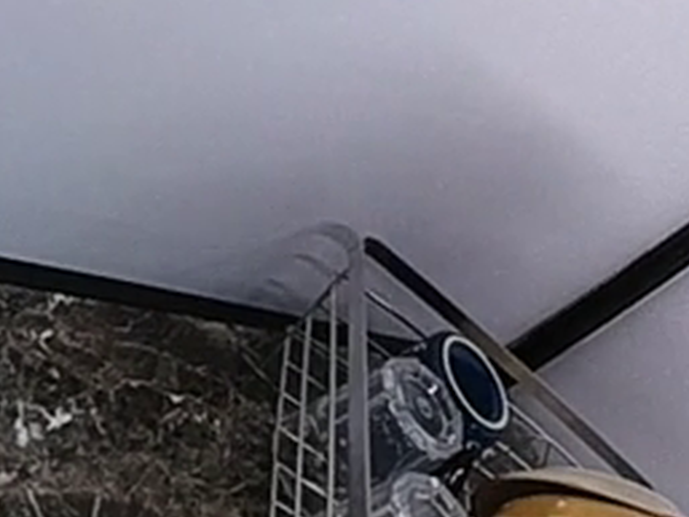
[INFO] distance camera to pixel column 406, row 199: 67 cm
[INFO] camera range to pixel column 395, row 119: 58 cm
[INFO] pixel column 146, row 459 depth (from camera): 50 cm
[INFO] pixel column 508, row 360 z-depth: 69 cm
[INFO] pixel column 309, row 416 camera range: 56 cm
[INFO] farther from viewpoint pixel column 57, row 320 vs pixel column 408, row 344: pixel column 408, row 344
